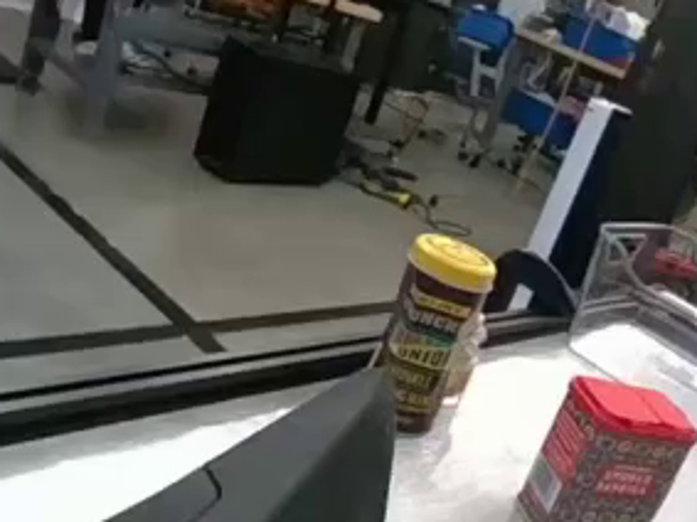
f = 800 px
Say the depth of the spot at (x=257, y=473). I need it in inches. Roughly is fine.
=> 3 in.
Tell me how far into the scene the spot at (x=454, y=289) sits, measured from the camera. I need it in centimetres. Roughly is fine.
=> 43 cm.
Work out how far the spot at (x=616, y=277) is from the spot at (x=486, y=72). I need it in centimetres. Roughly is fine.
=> 514 cm.
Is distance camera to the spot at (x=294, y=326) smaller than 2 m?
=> No.
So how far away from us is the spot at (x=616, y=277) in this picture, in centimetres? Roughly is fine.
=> 69 cm.
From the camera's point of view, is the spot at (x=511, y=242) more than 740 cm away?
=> No.
